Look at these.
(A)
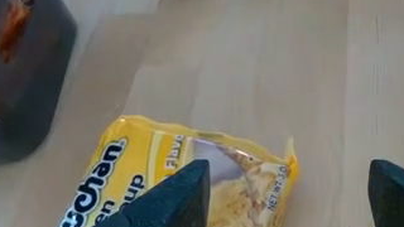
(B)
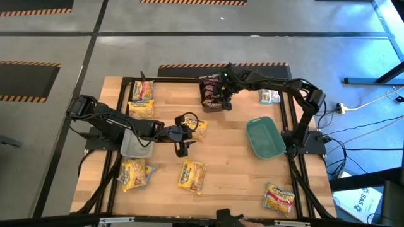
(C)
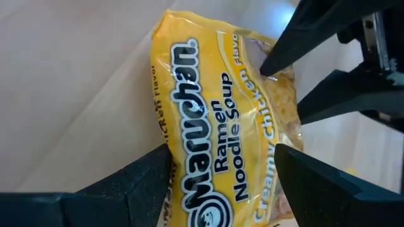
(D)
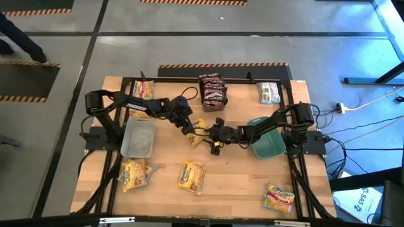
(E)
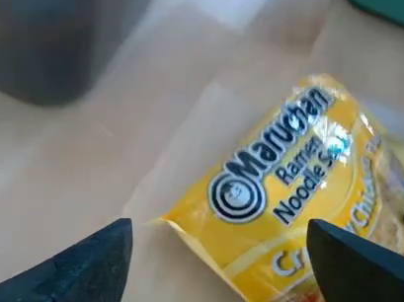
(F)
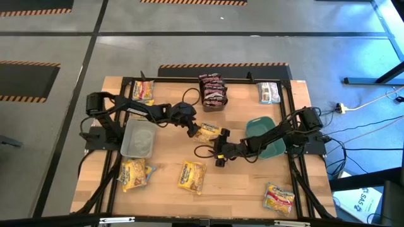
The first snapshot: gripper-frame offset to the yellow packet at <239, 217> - 0.6 inches to the left, 2.3 inches down, 2.5 inches forward
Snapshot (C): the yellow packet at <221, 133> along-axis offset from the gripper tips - 0.2 inches
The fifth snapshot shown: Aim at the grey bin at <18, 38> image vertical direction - Up
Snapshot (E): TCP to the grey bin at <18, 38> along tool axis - 1.3 inches
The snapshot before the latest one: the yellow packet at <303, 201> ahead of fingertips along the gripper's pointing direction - 1.2 inches
